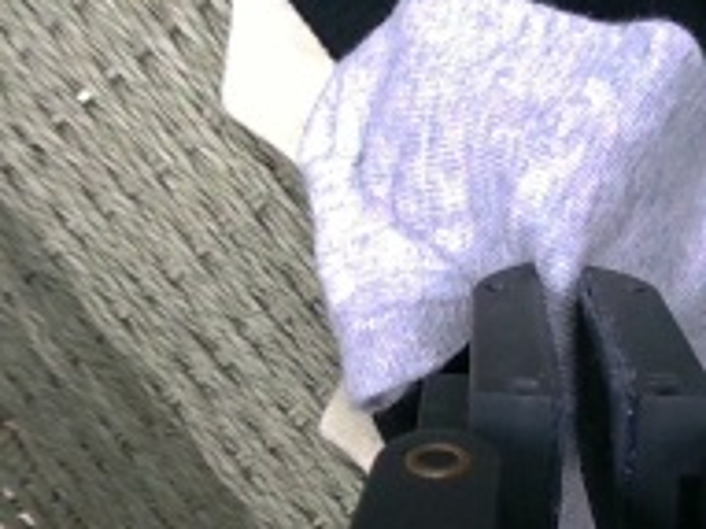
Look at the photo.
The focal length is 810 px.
<question>At what distance from the camera does pixel [449, 527] appear (metres)? A rough figure will do.</question>
<answer>0.06 m</answer>
<question>Please compare pixel [652, 368] and pixel [219, 508] and say which is nearer to the camera.</question>
<answer>pixel [652, 368]</answer>
<question>I need to know: is pixel [249, 301] over 0.44 m from the camera?</question>
<answer>nope</answer>
<question>Could you estimate how far pixel [53, 116] is from the camera (metres)? A rough figure will do.</question>
<answer>0.23 m</answer>
<question>Next, the distance between pixel [652, 368] and pixel [219, 508]. Measure in metres. A rough figure will do.</question>
<answer>0.17 m</answer>
